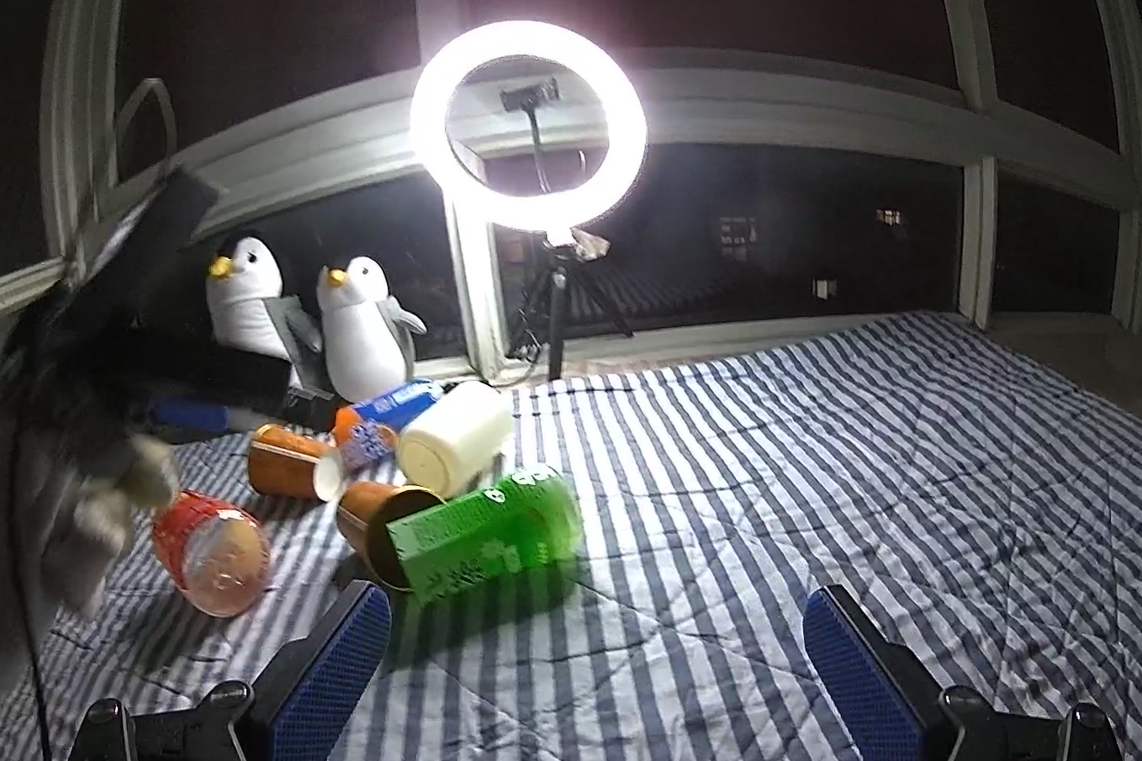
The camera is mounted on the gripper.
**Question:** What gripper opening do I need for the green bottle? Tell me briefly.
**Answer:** The green bottle is roughly 0.058 m across.

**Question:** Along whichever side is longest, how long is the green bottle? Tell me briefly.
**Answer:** The true length of the green bottle, not its pixel size, is 0.122 m.

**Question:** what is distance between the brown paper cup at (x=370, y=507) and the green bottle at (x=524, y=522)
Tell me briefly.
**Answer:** The brown paper cup at (x=370, y=507) and the green bottle at (x=524, y=522) are 0.109 m apart.

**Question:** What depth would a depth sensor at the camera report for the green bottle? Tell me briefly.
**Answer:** The green bottle has a depth from the camera of 0.333 m.

